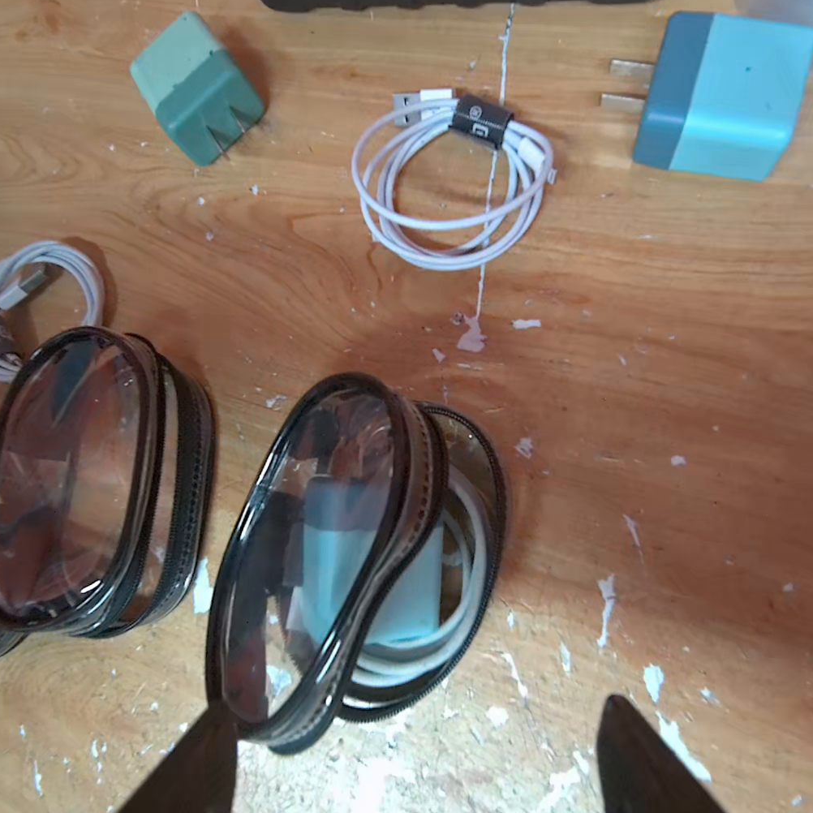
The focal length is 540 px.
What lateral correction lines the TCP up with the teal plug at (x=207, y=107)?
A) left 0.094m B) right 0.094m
A)

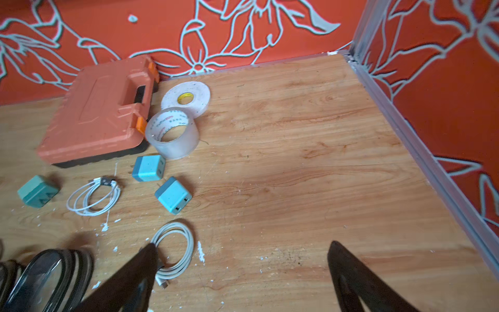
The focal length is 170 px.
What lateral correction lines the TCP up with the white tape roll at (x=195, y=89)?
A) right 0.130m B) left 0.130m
B)

